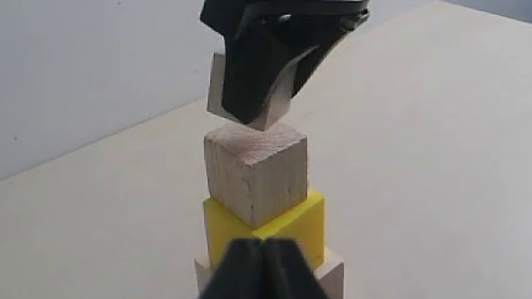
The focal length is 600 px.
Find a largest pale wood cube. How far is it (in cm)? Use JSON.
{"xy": [257, 169], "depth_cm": 36.7}
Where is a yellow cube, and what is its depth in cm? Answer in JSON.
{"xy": [301, 224], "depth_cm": 40.2}
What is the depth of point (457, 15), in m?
1.07
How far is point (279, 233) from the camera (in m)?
0.39
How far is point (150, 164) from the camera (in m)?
0.71
